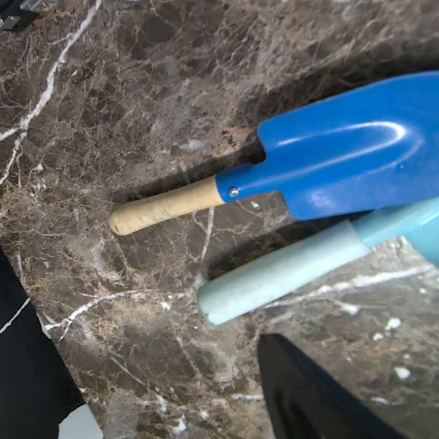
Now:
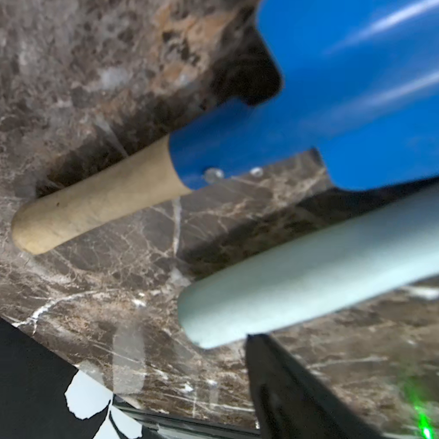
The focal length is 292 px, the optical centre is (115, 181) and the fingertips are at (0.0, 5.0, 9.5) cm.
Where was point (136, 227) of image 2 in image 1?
[182, 235]
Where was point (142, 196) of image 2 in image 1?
[197, 200]
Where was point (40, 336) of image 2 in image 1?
[65, 345]
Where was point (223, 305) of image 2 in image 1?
[227, 284]
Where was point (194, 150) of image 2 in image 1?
[227, 180]
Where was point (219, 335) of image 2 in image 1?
[221, 307]
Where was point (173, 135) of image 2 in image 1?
[217, 174]
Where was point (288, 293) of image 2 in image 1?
[264, 274]
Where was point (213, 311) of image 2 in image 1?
[221, 289]
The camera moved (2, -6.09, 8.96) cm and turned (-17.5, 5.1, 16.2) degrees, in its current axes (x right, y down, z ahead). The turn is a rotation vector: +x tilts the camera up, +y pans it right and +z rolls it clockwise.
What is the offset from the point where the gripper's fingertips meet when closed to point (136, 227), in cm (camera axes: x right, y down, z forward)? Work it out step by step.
Same point in image 1: (182, 235)
Lens distortion: small
With the camera's turn undone = (182, 235) rotated by (17.5, -5.1, -16.2) degrees = (155, 129)
Parallax in y = 129 − 227 = -98 px
Pixels from centre = 129 − 181 = -52 px
Depth = (focal length × move down − pixels from centre × move ahead) ÷ parallax = (292 × (-6.09) − (-52) × 8.96) ÷ (-98) = (-1778.28 − (-465.92)) ÷ (-98) = -1312.36 ÷ (-98) = 13.4 cm
Right of the camera = (x − centre x) × depth ÷ focal length = (136 − 115) × 13.4 ÷ 292 = 1.0 cm
Down from the camera = (y − centre y) × depth ÷ focal length = (227 − 181) × 13.4 ÷ 292 = 2.1 cm
Offset = (right, down, depth) − fingertips = (1.0, 2.1, 13.4) − (0.0, 5.0, 9.5) = (1.0, -2.9, 3.9) cm
Would closing now pinch that exact spot? no
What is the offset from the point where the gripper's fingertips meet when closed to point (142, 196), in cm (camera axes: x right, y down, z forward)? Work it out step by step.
Same point in image 1: (197, 200)
Lens distortion: small
With the camera's turn undone = (197, 200) rotated by (17.5, -5.1, -16.2) degrees = (162, 90)
Parallax in y = 90 − 196 = -106 px
Pixels from centre = 90 − 181 = -91 px
Depth = (focal length × move down − pixels from centre × move ahead) ÷ parallax = (292 × (-6.09) − (-91) × 8.96) ÷ (-106) = (-1778.28 − (-815.36)) ÷ (-106) = -962.92 ÷ (-106) = 9.1 cm
Right of the camera = (x − centre x) × depth ÷ focal length = (142 − 115) × 9.1 ÷ 292 = 0.8 cm
Down from the camera = (y − centre y) × depth ÷ focal length = (196 − 181) × 9.1 ÷ 292 = 0.5 cm
Offset = (right, down, depth) − fingertips = (0.8, 0.5, 9.1) − (0.0, 5.0, 9.5) = (0.8, -4.5, -0.4) cm
Would closing now pinch that exact spot? no
